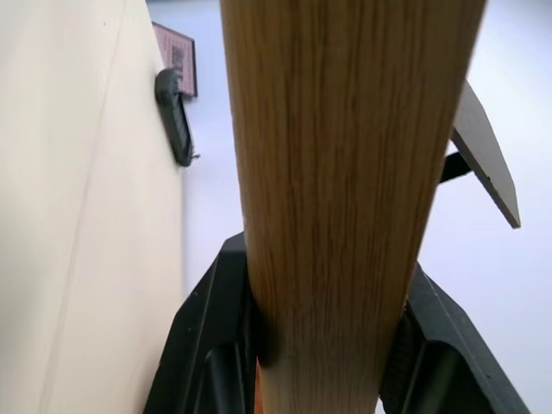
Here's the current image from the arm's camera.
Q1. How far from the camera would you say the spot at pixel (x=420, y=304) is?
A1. 2.5 inches

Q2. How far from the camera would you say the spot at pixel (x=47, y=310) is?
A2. 8.1 inches

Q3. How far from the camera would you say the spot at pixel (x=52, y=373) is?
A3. 7.9 inches

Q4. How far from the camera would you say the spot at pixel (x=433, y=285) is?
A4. 2.8 inches

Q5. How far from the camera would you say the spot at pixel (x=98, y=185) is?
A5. 12.1 inches

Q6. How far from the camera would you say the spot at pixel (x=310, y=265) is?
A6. 2.2 inches

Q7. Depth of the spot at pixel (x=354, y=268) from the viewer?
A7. 2.2 inches

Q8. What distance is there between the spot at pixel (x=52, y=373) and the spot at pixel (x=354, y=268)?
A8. 8.8 inches

